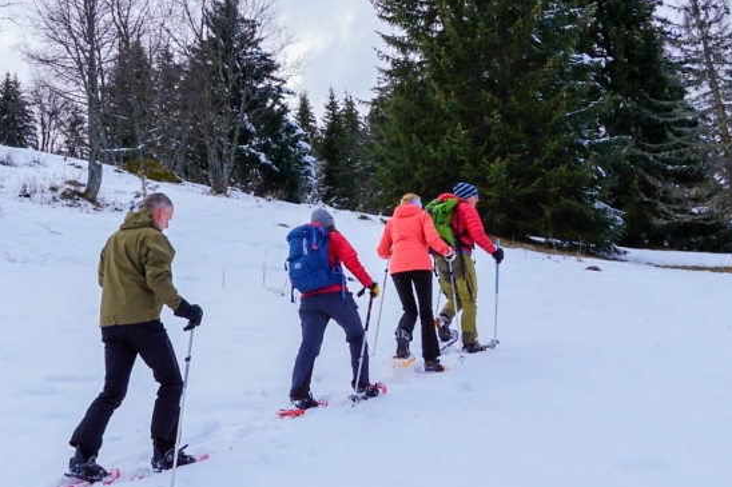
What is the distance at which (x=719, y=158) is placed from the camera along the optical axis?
1762 cm

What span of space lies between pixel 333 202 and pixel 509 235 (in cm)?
2471

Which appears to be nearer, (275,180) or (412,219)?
(412,219)

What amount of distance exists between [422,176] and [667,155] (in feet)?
27.1

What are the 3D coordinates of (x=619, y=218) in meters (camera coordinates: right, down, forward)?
(7.97, -0.80, 18.06)

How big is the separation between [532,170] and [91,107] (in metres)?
12.1

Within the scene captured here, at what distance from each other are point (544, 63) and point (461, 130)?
3908mm

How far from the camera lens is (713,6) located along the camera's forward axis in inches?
715

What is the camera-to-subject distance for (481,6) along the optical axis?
18.3 meters

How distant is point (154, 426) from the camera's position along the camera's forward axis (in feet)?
13.5

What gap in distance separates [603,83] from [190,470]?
73.1 ft

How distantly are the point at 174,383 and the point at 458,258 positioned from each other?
12.2ft

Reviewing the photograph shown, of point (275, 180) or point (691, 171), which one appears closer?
point (691, 171)

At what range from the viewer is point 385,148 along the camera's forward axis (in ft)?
60.2

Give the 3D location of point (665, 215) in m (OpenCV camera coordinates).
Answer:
(11.48, -1.07, 21.83)

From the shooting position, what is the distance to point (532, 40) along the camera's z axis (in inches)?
685

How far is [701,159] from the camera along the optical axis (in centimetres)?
1855

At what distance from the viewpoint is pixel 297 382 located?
5026 millimetres

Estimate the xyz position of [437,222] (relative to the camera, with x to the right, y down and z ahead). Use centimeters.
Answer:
(86, -26, 701)

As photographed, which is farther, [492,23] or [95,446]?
[492,23]

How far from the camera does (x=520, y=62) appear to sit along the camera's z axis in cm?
1789

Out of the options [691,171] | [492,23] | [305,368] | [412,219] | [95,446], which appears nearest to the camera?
[95,446]

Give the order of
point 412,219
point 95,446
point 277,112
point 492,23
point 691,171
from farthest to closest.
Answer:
1. point 277,112
2. point 691,171
3. point 492,23
4. point 412,219
5. point 95,446
